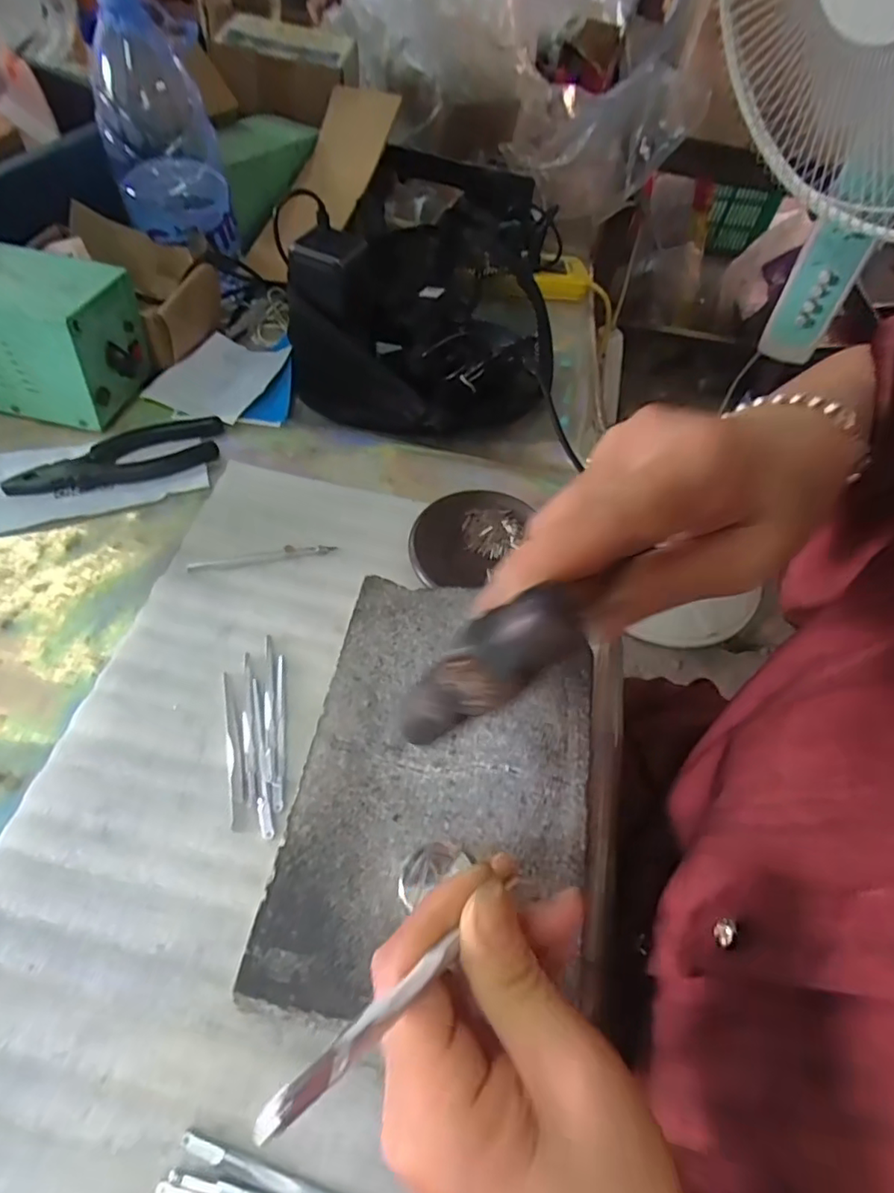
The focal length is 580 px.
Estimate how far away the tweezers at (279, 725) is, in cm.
37.0
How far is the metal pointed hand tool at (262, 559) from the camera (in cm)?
43.8
